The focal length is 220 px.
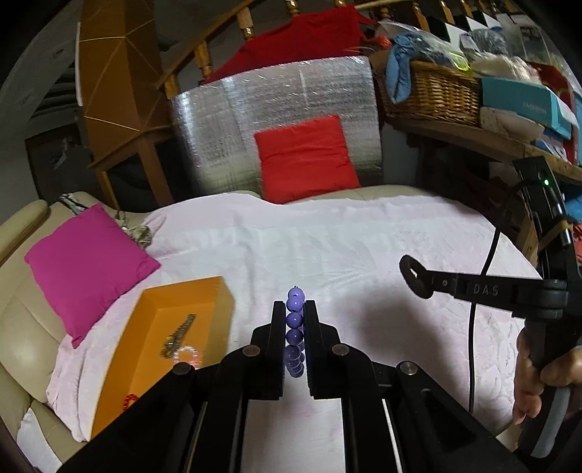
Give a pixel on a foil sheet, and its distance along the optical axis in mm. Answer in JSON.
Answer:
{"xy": [232, 123], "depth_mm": 946}

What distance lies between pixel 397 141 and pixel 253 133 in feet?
2.424

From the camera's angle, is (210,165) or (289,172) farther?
(210,165)

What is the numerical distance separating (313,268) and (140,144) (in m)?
0.952

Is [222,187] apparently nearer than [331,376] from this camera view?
No

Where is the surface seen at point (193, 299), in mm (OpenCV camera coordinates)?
(-195, 100, 410)

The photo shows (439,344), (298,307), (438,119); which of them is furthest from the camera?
(438,119)

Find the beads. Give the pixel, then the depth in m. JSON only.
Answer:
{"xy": [294, 329], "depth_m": 0.116}

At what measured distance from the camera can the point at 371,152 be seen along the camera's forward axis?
39.85 inches

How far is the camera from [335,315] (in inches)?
13.26

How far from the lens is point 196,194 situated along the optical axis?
1143mm

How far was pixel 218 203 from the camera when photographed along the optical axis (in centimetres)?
75.5

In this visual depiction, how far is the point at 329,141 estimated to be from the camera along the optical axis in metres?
0.896

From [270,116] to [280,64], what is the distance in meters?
0.275

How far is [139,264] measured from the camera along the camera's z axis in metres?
0.565

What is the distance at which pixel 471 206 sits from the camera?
2.384 ft

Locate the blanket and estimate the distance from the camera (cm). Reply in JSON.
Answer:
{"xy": [327, 239], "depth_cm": 52.0}

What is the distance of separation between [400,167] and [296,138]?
585 mm

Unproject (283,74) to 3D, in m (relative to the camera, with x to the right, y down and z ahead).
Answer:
(-0.035, -0.815, 0.801)

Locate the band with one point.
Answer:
(415,278)

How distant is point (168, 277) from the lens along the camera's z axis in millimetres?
526

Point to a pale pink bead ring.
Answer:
[187,357]
